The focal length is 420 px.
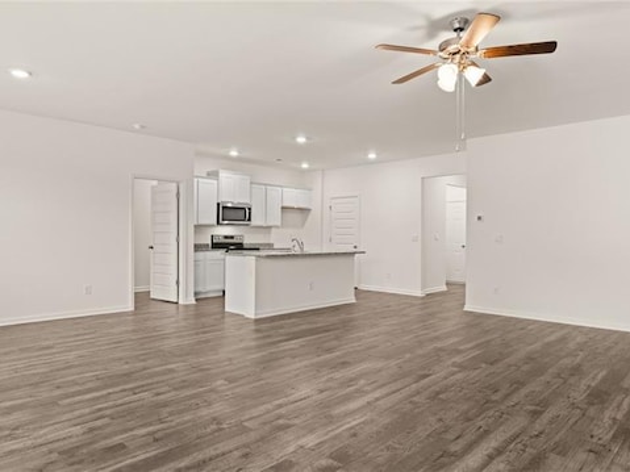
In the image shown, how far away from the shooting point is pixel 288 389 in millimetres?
3182

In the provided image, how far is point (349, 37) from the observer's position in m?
3.15

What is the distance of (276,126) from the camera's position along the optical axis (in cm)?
583

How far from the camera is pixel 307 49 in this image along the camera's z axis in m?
3.36

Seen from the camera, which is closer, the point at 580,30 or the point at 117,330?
the point at 580,30

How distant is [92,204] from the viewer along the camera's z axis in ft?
19.7

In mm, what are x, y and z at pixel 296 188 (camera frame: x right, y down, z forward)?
(-409, -1074, 9624)

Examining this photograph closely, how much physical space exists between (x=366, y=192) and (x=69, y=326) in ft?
19.5

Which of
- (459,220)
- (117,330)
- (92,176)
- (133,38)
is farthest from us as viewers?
(459,220)

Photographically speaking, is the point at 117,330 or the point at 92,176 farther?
the point at 92,176

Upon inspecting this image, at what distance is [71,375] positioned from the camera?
351 cm

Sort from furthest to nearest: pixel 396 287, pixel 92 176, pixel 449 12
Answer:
1. pixel 396 287
2. pixel 92 176
3. pixel 449 12

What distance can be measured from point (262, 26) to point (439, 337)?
368 cm

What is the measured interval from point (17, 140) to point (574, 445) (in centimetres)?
646

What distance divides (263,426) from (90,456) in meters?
0.92

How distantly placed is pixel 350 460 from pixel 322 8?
2703 mm

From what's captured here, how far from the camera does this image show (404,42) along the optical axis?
324 cm

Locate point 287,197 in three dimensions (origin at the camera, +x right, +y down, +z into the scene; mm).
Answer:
(-606, -850, 9450)

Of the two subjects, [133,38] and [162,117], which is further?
[162,117]

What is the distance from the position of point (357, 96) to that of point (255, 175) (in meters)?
4.98

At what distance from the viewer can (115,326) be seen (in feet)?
17.3

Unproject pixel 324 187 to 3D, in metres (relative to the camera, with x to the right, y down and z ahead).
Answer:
(0.22, -1.13, 9.85)

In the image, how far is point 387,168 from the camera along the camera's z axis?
872 centimetres
